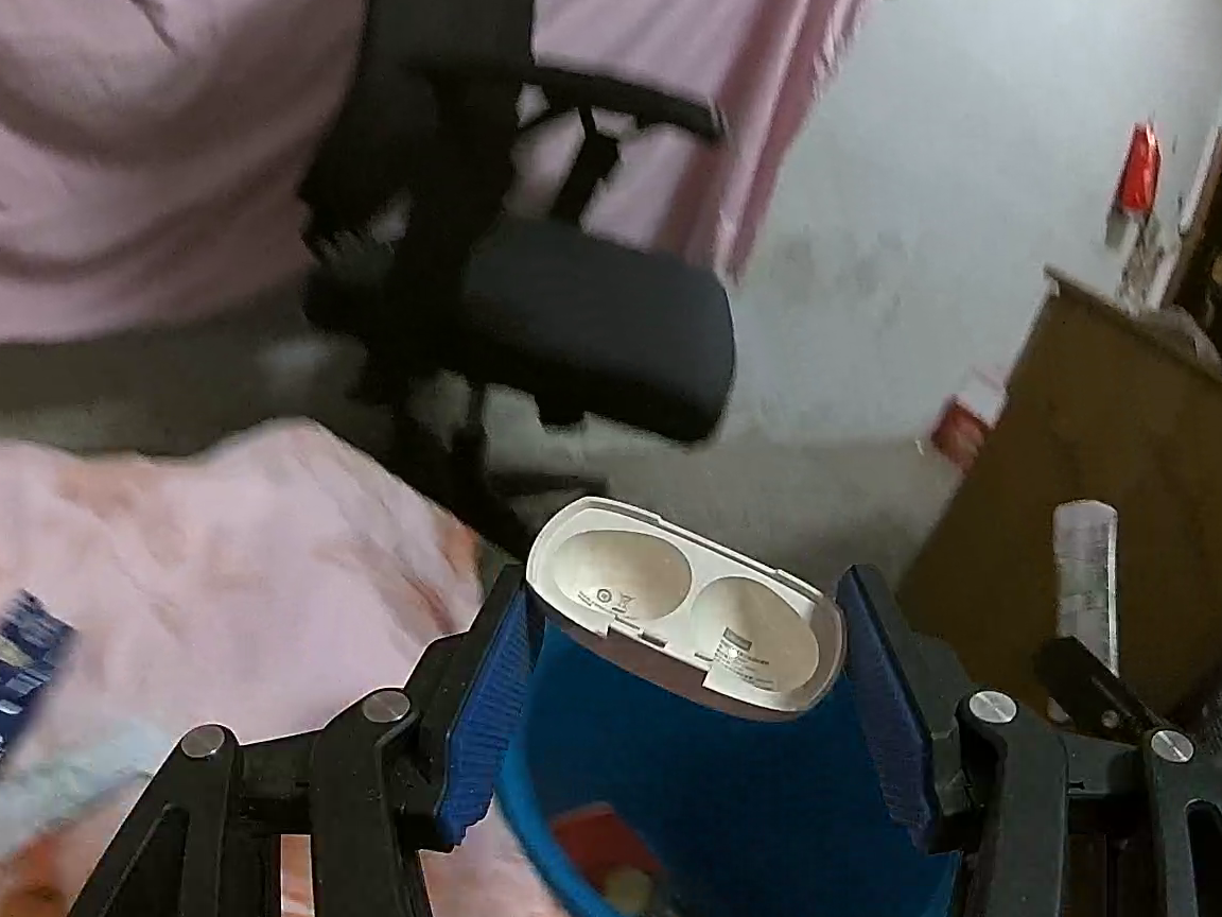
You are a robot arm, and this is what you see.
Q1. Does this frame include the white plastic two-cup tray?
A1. Yes.

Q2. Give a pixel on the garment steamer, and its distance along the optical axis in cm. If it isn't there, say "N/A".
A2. N/A

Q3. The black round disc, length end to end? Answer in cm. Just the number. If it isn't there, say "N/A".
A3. N/A

